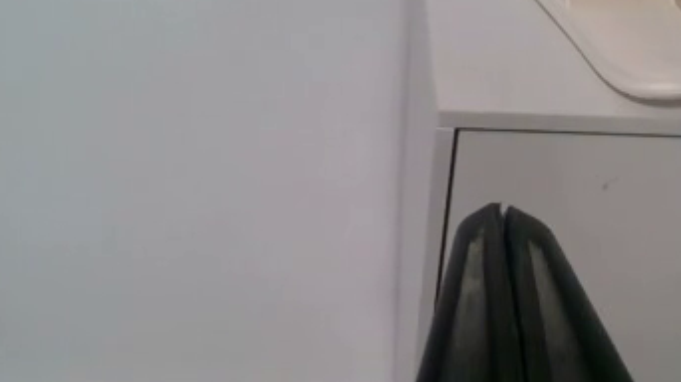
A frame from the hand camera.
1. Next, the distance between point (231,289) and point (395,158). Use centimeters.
22.2
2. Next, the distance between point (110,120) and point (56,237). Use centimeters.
14.2
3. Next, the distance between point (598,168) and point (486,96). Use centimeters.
5.9
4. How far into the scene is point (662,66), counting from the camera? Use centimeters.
25.1
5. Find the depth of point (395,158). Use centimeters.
53.5
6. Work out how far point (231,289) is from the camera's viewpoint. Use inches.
25.4
